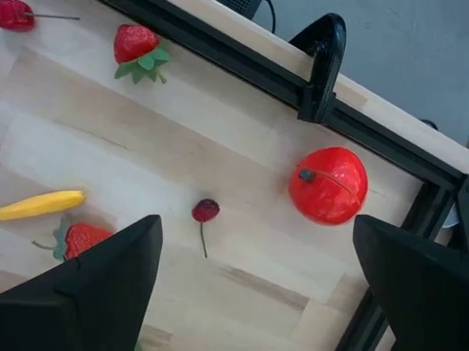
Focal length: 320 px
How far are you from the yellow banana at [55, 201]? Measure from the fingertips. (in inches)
Distance is 7.5 in.
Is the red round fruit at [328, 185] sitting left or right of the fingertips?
That's right.
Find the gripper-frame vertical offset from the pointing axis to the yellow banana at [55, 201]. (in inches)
It's 1.8 in down.
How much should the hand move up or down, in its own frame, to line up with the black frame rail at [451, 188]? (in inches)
Move 2.0 in down.
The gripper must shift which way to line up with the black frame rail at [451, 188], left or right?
Looks like right.
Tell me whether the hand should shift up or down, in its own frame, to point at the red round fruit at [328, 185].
The gripper should go down.
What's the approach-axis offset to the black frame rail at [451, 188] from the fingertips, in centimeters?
15.3 cm.
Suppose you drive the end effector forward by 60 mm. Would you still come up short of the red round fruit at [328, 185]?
Yes.
